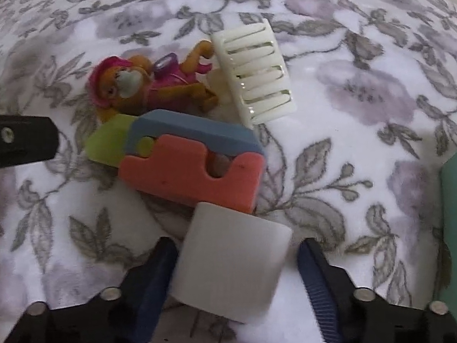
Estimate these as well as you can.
The breadth of the white rounded block @ x=230, y=263 is about 0.041 metres.
The scene depth at the white rounded block @ x=230, y=263 is 0.103 metres.
